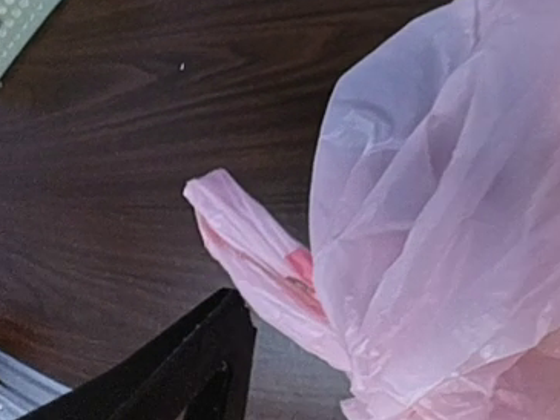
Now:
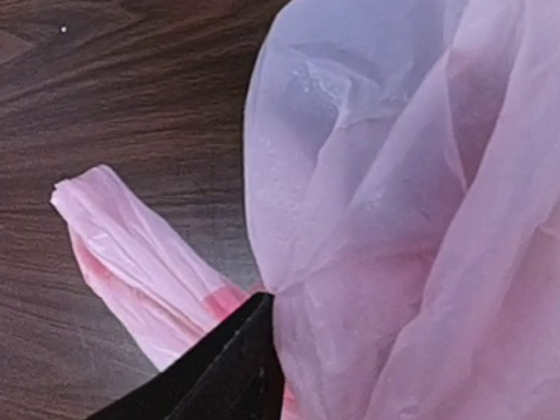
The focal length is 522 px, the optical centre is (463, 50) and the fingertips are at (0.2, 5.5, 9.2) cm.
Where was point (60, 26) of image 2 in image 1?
[179, 64]
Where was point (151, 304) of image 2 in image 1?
[250, 261]
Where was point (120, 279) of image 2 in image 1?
[230, 245]
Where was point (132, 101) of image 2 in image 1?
[240, 124]
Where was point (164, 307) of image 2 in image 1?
[259, 263]
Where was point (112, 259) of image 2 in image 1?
[226, 232]
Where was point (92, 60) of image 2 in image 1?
[207, 91]
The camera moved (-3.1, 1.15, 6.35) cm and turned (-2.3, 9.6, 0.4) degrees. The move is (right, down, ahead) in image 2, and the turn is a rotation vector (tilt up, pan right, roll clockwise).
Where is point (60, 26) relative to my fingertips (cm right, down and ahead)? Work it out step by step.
Match in image 1: (179, 64)
Lens distortion: too large to triangulate
Depth ~ 21.5 cm
Right of the camera ~ -21.0 cm
Down from the camera ~ -1.2 cm
From the fingertips = (right, down, depth) - fingertips = (-21.0, -1.2, 21.5) - (0.2, 5.5, 9.2) = (-21.2, -6.7, 12.3) cm
Would closing now pinch that exact spot? no
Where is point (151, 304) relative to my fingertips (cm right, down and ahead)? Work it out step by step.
Match in image 1: (250, 261)
Lens distortion: too large to triangulate
Depth ~ 11.9 cm
Right of the camera ~ -9.0 cm
Down from the camera ~ 7.3 cm
From the fingertips = (right, down, depth) - fingertips = (-9.0, 7.3, 11.9) - (0.2, 5.5, 9.2) = (-9.2, 1.8, 2.7) cm
Would closing now pinch that exact spot? no
